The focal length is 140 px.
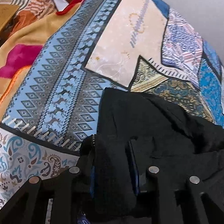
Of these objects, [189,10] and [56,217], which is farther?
[189,10]

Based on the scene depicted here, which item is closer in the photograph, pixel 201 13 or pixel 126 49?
pixel 126 49

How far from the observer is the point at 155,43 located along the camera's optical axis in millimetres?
297

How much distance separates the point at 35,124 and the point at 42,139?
0.02 m

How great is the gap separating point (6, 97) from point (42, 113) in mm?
68

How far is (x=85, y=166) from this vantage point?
0.274 ft

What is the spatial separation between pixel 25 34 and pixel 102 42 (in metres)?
0.18

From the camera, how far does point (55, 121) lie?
17.5 cm

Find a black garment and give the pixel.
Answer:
(160, 127)

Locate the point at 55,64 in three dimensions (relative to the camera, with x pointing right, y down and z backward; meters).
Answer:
(-0.093, -0.078, -0.200)

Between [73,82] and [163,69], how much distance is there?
22.0 centimetres

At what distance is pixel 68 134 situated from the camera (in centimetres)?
17.8

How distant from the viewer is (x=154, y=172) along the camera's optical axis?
0.241 feet

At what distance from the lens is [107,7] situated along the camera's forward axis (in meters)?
0.21

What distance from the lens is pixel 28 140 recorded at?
146 millimetres

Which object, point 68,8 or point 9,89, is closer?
point 9,89

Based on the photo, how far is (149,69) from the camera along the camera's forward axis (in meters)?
0.27

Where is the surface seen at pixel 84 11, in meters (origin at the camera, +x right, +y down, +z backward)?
(-0.056, -0.200, -0.211)

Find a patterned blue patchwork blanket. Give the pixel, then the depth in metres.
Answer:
[74, 74], 0.210 metres
